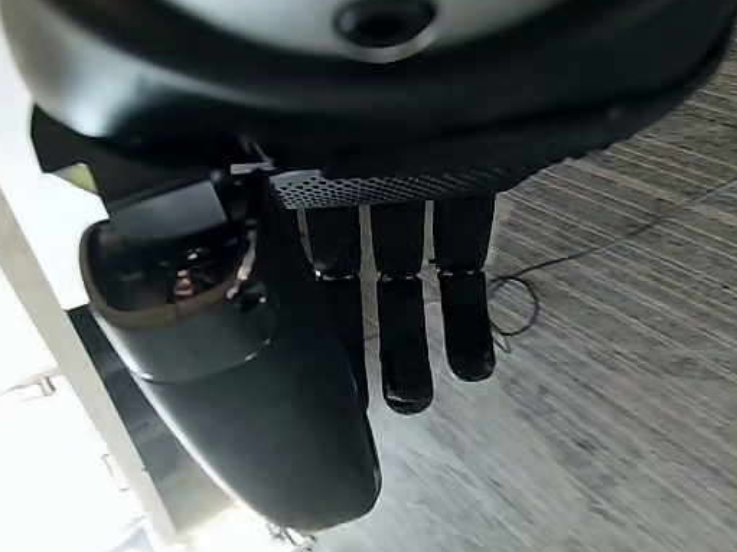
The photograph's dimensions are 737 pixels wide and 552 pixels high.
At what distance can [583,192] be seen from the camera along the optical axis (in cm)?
70.9

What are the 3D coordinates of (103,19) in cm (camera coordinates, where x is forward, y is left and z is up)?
(4.4, 2.6, 2.5)

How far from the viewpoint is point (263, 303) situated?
6.2 cm

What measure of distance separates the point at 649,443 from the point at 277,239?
0.890m

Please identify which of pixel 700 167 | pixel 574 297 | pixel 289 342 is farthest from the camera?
pixel 574 297

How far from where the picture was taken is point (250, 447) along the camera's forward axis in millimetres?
71

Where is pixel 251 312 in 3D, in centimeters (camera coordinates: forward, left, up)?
(6.1, 1.7, -0.5)

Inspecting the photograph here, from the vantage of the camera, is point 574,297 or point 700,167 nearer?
point 700,167

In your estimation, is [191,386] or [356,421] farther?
[356,421]

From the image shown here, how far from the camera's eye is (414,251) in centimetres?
15.6

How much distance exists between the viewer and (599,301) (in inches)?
29.33

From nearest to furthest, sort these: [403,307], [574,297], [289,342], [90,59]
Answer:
[90,59] → [289,342] → [403,307] → [574,297]

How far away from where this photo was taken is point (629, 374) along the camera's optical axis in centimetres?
74.4

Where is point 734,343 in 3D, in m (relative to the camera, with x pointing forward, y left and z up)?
(0.618, -0.491, -0.094)

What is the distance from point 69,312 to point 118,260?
0.984m

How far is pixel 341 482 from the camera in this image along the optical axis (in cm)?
8.2

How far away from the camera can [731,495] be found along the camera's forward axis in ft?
2.189

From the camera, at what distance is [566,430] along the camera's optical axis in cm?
88.3

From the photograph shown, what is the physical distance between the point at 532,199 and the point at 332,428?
76.9cm

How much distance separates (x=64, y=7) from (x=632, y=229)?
75.1 centimetres

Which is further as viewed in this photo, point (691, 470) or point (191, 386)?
point (691, 470)

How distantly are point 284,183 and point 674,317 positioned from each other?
2.443 feet

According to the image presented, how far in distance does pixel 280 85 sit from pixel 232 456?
58 mm
